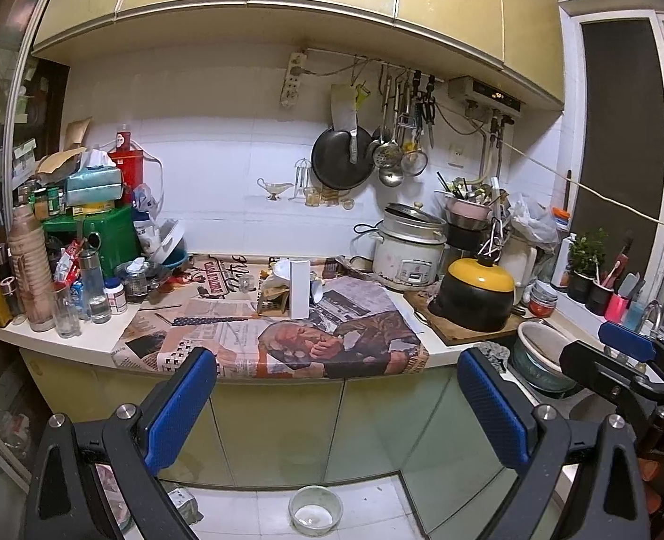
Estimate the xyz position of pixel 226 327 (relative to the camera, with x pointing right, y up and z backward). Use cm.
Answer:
(-26.9, -14.6, -69.9)

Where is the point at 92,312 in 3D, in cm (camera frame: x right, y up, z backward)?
(-64.7, -11.5, -57.7)

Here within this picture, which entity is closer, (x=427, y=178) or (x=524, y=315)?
(x=524, y=315)

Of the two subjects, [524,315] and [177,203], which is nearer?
[524,315]

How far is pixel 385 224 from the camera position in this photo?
3.279 ft

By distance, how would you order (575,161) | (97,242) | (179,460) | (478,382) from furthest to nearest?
1. (575,161)
2. (179,460)
3. (97,242)
4. (478,382)

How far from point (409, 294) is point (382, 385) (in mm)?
362

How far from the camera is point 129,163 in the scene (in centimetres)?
77.8

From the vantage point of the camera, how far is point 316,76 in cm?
87.0

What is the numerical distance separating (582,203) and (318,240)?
1.157 m

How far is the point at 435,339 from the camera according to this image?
2.467 feet

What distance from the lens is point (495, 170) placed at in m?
1.129

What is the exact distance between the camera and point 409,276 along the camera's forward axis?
970mm

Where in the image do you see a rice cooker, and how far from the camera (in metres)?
(408, 257), 0.948 metres

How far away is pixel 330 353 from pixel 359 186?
0.673 meters

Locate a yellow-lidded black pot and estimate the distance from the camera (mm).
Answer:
[475, 299], 755 mm

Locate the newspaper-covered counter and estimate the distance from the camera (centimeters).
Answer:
(288, 341), 68.5 centimeters

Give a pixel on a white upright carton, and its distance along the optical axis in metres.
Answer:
[299,289], 0.757 metres

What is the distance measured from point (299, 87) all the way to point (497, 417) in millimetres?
1075

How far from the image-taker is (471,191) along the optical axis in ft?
3.261

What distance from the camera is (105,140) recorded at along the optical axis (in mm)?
773
